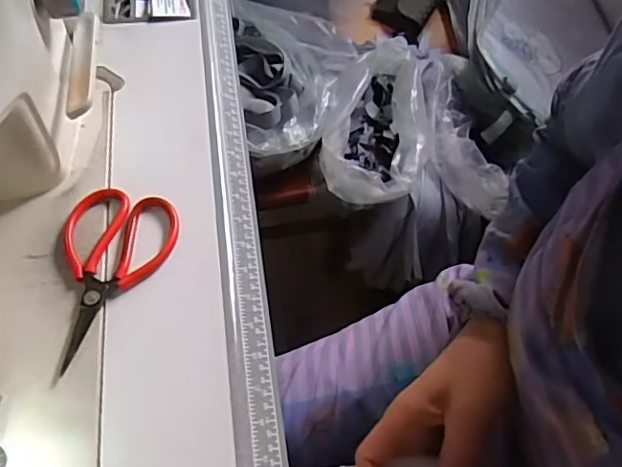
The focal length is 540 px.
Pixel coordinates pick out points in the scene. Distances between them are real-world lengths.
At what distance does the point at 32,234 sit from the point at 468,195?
685 millimetres

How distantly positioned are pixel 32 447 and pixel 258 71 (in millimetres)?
626

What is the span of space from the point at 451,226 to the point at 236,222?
570mm

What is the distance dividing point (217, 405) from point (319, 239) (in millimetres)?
767

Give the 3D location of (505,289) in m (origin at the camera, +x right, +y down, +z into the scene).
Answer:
(0.145, 0.042, 0.406)

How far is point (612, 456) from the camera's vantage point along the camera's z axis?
280mm

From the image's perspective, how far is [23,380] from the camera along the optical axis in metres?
0.395

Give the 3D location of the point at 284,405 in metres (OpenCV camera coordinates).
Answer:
(-0.026, 0.170, 0.539)

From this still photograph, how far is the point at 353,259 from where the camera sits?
3.352 ft

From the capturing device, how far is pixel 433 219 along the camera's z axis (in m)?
0.945

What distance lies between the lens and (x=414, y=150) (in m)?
0.916

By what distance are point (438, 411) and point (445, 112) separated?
700 mm

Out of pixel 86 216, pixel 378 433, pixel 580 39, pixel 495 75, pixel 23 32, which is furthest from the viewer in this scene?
pixel 580 39

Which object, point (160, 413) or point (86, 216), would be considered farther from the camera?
point (86, 216)

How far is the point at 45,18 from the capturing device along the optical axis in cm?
42.7

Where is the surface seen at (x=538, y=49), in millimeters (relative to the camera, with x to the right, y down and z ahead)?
(445, -361, 1066)

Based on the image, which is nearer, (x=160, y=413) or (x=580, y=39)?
(x=160, y=413)

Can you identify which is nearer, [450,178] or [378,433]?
[378,433]

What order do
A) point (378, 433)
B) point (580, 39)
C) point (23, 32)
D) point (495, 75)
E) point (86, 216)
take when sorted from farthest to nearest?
1. point (580, 39)
2. point (495, 75)
3. point (86, 216)
4. point (23, 32)
5. point (378, 433)

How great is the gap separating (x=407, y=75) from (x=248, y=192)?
0.515m

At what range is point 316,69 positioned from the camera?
847mm

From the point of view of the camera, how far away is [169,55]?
57.5cm

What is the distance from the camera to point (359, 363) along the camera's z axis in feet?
1.808
